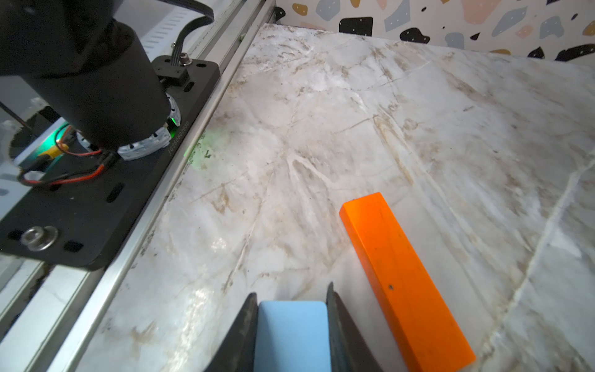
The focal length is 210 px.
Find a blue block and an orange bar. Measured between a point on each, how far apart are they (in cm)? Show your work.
Blue block: pixel (292, 347), depth ≈ 7.7 cm
Orange bar: pixel (430, 338), depth ≈ 9.9 cm
Offset across the image ≈ 6.7 cm
Depth offset = 9.9 − 7.7 = 2.2 cm
Total distance = √(offset across the image² + depth offset²) = √(6.7² + 2.2²) = 7.1 cm
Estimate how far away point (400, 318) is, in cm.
10.3
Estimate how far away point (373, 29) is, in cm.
35.7
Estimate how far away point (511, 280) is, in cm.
12.9
